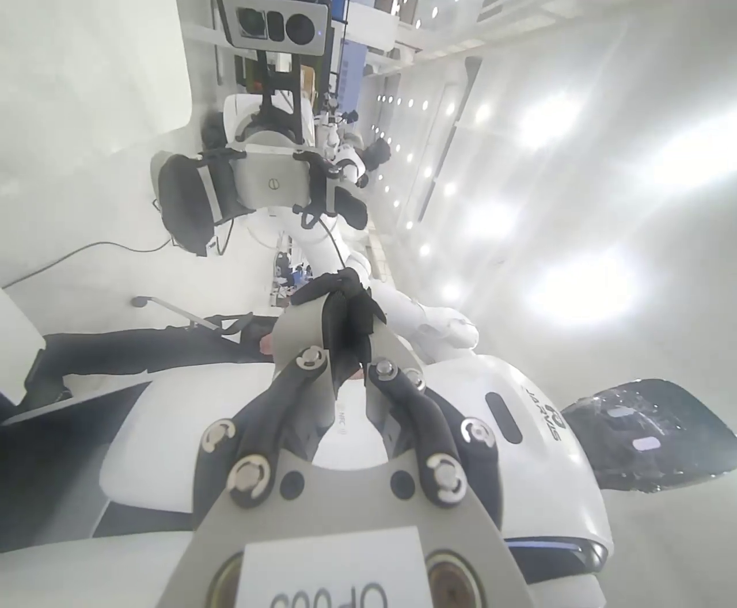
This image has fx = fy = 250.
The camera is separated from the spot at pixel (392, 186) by 713 cm.
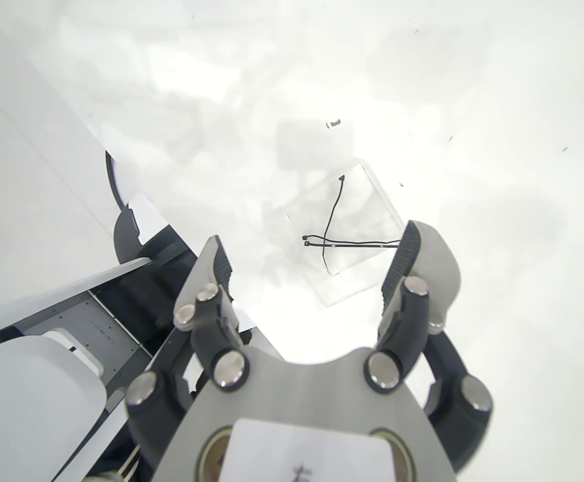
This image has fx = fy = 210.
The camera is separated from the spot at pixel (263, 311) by 26 cm.
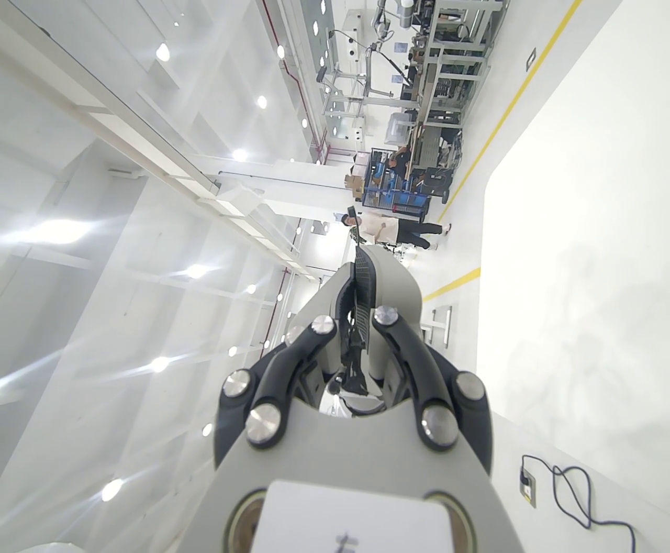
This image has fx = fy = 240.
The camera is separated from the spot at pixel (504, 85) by 241 cm.
